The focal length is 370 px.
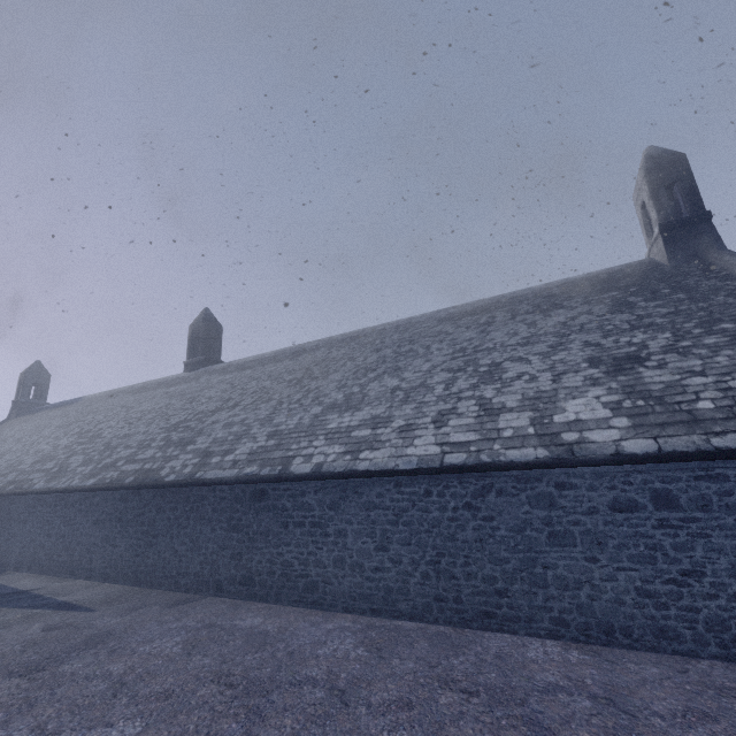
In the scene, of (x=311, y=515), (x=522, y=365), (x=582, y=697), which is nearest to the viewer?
(x=582, y=697)

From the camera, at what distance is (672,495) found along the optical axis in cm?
579

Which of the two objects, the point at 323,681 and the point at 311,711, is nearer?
the point at 311,711

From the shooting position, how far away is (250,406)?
44.6 feet

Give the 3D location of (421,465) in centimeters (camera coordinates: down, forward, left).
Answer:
(198, 751, -109)

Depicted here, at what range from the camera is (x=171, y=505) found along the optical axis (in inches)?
423

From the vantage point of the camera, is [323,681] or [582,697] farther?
[323,681]

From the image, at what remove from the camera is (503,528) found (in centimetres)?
675

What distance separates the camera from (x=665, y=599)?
556 cm

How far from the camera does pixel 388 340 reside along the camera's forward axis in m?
14.6

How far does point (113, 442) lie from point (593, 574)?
17563 mm

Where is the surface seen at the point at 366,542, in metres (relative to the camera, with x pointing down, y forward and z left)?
(3.72, 7.87, 0.04)

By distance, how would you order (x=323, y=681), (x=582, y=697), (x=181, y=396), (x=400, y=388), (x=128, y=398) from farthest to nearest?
(x=128, y=398), (x=181, y=396), (x=400, y=388), (x=323, y=681), (x=582, y=697)

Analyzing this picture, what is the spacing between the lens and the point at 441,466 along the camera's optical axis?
731cm

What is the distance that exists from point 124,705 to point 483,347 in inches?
408

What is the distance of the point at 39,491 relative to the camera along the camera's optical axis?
13797 mm

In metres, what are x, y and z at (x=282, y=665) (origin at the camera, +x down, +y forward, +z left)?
(4.65, 5.75, 1.34)

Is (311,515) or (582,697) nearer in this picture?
(582,697)

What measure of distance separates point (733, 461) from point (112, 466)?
16813mm

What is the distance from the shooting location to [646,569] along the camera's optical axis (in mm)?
5734

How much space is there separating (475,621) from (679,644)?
294 centimetres

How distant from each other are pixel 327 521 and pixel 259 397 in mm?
7015

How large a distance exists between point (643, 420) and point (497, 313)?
701 centimetres
